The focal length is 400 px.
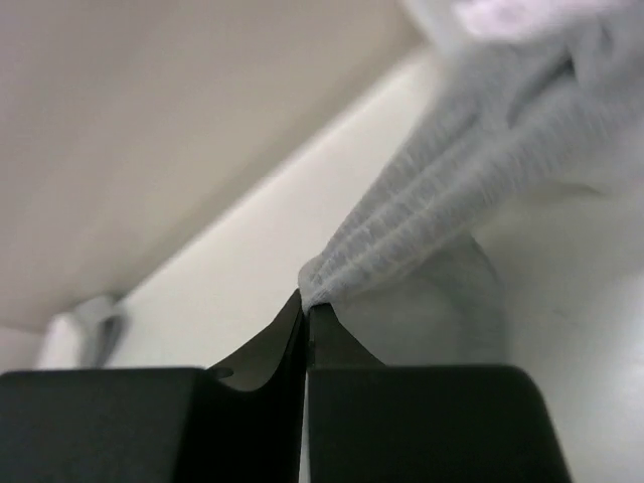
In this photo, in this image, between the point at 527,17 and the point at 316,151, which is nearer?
the point at 527,17

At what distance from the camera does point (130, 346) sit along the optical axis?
690 millimetres

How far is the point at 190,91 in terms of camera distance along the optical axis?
0.48 m

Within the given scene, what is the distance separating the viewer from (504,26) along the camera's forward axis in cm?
37.1

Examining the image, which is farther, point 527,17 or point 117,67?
point 117,67

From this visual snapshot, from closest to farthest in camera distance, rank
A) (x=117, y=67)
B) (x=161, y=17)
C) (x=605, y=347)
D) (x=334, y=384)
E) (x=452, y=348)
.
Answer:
(x=334, y=384) → (x=605, y=347) → (x=452, y=348) → (x=161, y=17) → (x=117, y=67)

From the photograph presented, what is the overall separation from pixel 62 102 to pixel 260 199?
0.27m

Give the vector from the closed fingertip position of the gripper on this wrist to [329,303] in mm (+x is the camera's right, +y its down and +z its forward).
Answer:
(7, -1, -22)

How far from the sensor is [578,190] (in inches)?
12.02

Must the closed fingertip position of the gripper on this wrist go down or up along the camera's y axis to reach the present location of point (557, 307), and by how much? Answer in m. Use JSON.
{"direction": "down", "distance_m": 0.026}

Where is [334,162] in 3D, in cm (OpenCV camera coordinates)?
(1.4, -10.7, 51.6)

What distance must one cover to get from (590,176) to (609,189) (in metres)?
0.02

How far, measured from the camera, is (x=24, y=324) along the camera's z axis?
82.6 centimetres

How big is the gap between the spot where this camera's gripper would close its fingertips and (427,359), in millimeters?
214

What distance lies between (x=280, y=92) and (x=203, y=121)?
107 millimetres

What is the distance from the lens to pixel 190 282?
0.64 meters

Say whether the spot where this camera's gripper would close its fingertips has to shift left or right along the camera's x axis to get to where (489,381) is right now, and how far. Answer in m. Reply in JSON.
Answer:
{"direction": "right", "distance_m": 0.019}

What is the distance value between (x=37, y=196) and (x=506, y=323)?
2.061ft

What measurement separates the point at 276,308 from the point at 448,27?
13.71 inches

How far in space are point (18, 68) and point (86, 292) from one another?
0.47 meters

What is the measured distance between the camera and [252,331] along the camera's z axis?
0.49 metres

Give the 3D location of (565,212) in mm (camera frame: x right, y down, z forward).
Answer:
(188, -25, 306)

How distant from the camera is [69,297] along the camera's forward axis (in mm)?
777

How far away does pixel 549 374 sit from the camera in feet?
0.90

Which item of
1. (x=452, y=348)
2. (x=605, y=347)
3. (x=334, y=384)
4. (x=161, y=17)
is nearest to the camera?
(x=334, y=384)

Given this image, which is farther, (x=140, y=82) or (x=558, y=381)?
(x=140, y=82)

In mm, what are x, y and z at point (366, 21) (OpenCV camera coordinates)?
(49, -255, 449)
